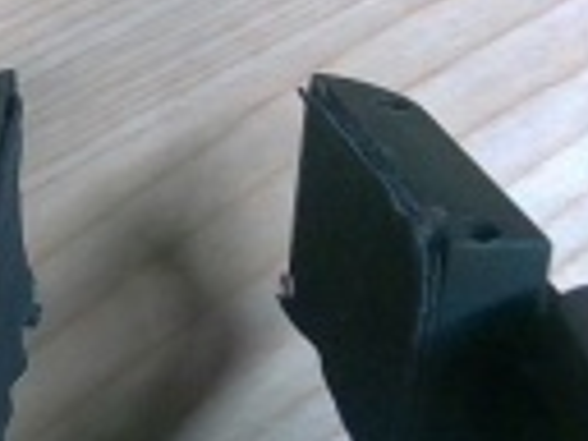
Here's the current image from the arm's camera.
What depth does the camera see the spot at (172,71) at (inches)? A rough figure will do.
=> about 5 inches
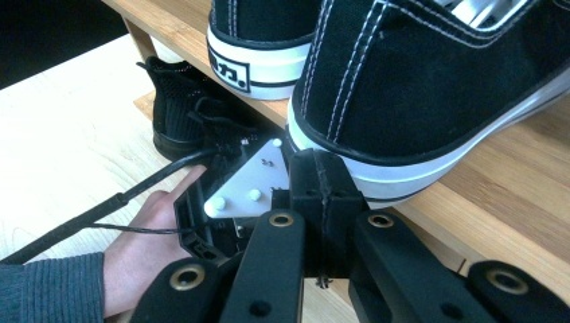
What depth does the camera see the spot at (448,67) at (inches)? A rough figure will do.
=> about 4 inches
